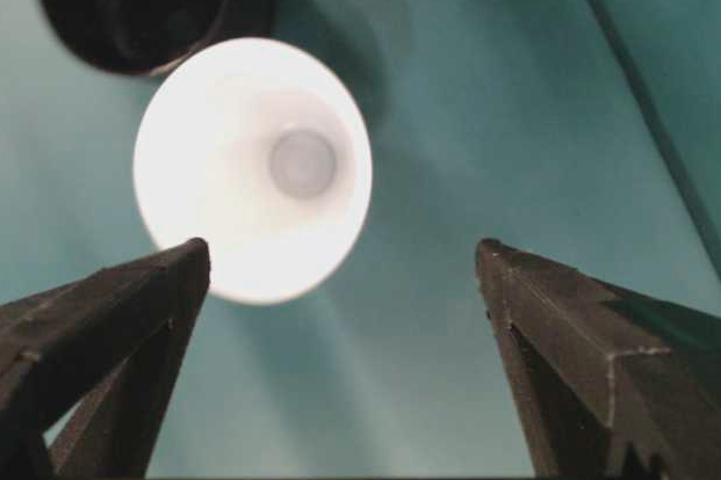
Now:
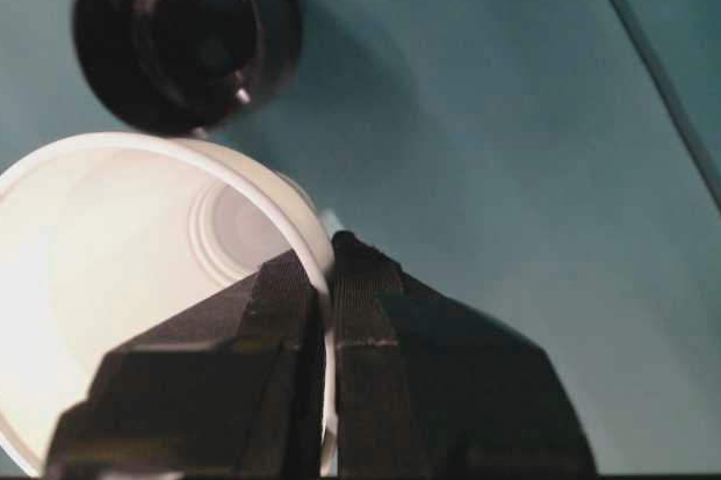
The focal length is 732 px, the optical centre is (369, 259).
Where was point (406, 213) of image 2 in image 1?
hidden
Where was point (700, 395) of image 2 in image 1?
hidden
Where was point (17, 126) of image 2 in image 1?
out of view
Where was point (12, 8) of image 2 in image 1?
out of view
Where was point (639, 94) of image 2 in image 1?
[613, 76]
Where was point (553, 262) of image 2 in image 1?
hidden
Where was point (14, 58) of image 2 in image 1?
out of view
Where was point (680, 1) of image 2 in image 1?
out of view
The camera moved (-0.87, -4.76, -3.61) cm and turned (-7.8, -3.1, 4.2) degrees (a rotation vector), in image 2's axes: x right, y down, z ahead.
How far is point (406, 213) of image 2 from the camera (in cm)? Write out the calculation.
Match in image 1: hidden, so can't triangulate
Depth ≈ 33.1 cm
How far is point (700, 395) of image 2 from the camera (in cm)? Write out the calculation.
Match in image 1: hidden, so can't triangulate
Depth ≈ 33.3 cm
